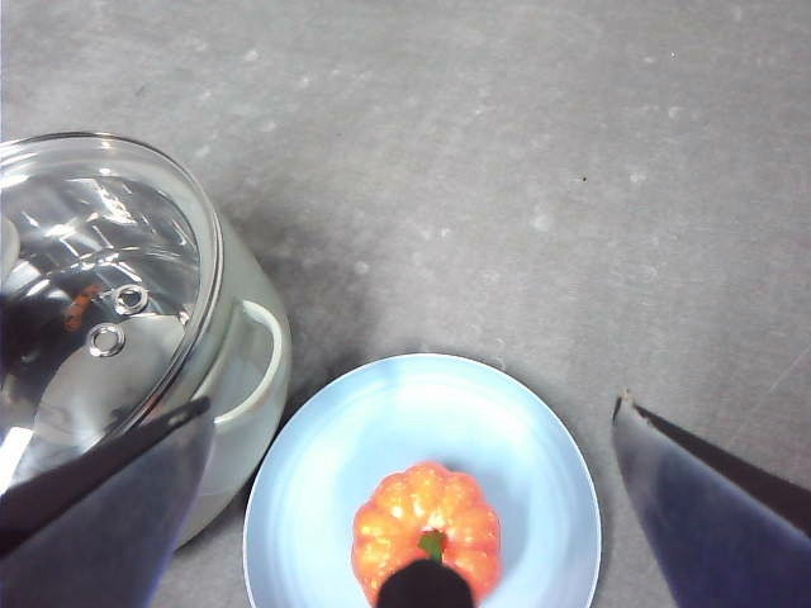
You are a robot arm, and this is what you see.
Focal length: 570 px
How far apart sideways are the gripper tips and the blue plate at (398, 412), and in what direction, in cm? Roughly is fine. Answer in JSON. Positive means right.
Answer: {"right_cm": -1}
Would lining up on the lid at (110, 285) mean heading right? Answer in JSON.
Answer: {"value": false}
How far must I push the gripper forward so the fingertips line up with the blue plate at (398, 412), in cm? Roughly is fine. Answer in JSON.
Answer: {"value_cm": 21}
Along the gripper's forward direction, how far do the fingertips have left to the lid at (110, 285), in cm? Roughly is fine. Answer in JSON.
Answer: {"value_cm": 26}
